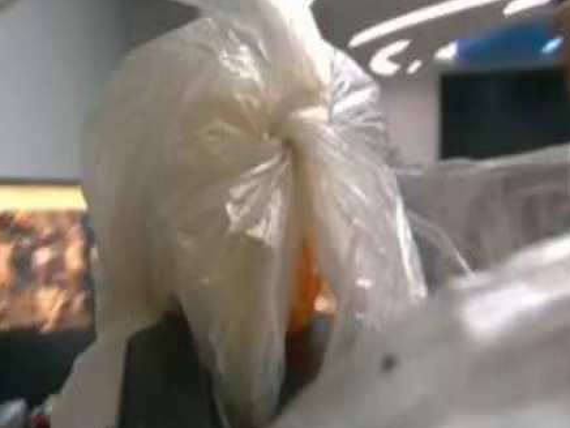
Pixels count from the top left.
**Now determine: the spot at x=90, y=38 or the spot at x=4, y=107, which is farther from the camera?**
The spot at x=90, y=38

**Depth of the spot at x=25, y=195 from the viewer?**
1.31 m

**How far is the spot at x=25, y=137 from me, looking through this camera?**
4.05 m

